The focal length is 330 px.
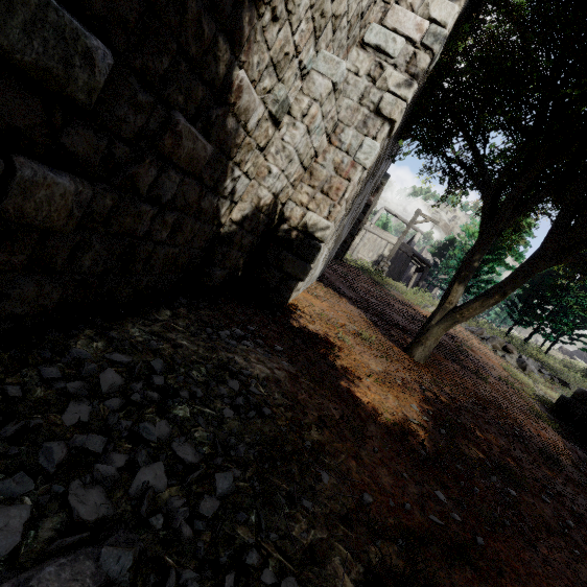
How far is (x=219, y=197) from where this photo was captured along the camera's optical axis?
4.55 meters

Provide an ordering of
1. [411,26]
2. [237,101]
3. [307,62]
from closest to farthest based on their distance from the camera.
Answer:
[237,101] < [307,62] < [411,26]

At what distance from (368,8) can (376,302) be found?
29.0 ft

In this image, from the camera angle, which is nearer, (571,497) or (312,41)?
(312,41)

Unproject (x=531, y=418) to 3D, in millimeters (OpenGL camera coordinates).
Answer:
(5897, -3116, -8209)

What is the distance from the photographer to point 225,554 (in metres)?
1.96

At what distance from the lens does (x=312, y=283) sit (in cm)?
1016

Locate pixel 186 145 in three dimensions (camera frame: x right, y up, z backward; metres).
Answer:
(-1.03, 1.41, -3.27)

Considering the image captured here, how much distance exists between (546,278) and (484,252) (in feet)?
97.1

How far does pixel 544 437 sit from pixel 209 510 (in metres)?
8.42

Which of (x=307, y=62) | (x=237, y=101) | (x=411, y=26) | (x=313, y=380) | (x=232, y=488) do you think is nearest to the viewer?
(x=232, y=488)

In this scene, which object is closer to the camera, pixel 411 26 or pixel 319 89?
pixel 319 89

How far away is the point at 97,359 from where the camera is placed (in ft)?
9.51

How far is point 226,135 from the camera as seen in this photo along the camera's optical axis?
3.85 meters

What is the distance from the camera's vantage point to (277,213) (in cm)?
627

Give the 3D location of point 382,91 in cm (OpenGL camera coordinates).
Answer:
(160, 361, -617)

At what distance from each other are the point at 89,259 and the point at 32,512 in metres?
1.95

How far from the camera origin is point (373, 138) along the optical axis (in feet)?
20.4

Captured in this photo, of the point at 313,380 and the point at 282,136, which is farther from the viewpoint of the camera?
the point at 282,136

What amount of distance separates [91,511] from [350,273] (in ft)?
48.6

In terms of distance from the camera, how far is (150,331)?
3715 millimetres

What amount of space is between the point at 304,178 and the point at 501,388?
26.3 ft

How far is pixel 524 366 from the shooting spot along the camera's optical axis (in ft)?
51.6
